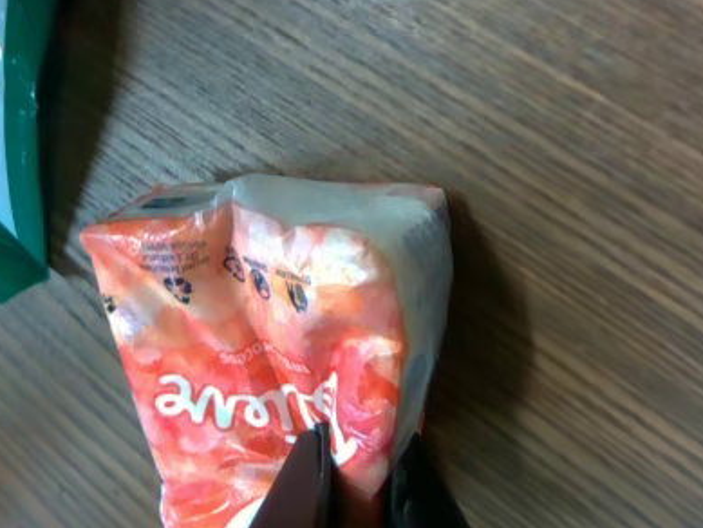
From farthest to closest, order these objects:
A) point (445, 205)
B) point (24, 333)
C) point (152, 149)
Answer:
point (24, 333)
point (152, 149)
point (445, 205)

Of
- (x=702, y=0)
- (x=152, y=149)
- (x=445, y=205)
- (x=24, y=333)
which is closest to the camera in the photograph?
(x=702, y=0)

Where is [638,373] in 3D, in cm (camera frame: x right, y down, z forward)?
(4.2, 1.6, 8.4)

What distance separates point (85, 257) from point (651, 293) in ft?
0.371

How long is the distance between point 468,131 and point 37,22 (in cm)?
7.7

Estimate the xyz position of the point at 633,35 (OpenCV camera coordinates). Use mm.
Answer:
(35, -29, 71)

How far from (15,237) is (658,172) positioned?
12.7 centimetres

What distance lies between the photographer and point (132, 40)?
10.7 centimetres

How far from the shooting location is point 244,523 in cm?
10.1

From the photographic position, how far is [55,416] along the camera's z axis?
15.7 centimetres

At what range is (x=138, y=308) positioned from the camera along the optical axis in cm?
9.4

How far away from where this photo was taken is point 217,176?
108 mm

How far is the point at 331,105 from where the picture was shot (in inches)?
3.66

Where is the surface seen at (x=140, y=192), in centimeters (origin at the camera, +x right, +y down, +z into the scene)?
(-4.2, -1.4, 11.8)

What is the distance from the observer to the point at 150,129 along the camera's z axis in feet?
0.367

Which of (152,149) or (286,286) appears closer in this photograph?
(286,286)

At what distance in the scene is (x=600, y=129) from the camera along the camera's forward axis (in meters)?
0.076

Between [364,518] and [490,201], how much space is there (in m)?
0.048

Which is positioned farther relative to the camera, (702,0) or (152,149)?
(152,149)

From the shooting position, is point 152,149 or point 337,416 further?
point 152,149

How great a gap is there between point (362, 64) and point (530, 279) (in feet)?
0.136

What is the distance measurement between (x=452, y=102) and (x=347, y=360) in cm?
4.0

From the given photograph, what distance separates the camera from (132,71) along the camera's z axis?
0.109 metres
